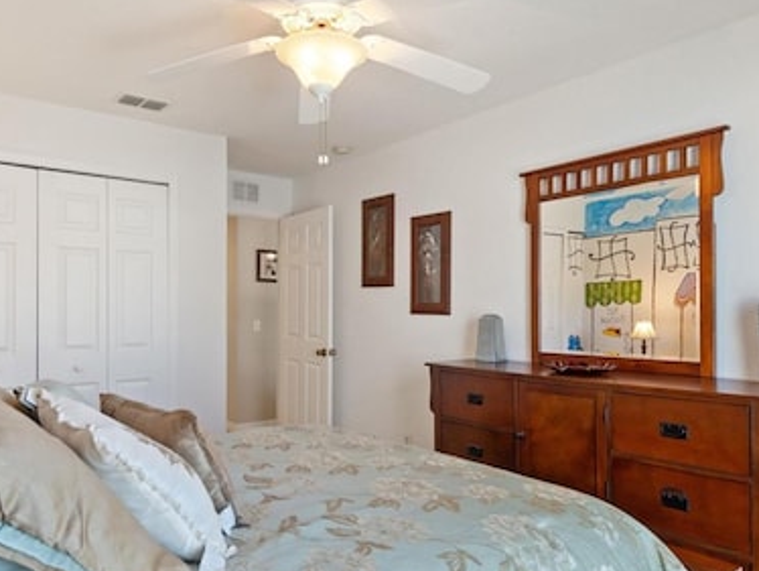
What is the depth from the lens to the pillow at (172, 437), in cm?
139.7
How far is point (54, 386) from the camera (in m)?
1.364
